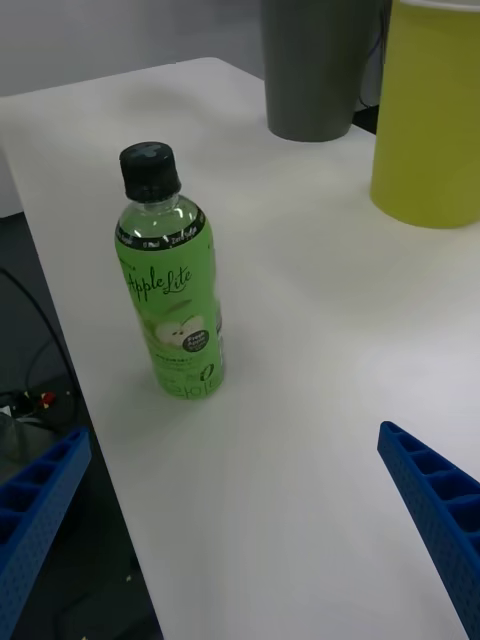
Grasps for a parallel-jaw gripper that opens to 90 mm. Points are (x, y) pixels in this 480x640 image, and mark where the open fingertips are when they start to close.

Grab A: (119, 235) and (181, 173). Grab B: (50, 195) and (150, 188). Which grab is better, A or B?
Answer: A

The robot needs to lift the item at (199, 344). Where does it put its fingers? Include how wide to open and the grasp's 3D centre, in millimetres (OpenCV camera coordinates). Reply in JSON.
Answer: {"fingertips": [[105, 198], [208, 193]], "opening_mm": 63, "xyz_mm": [-48, -77, 237]}

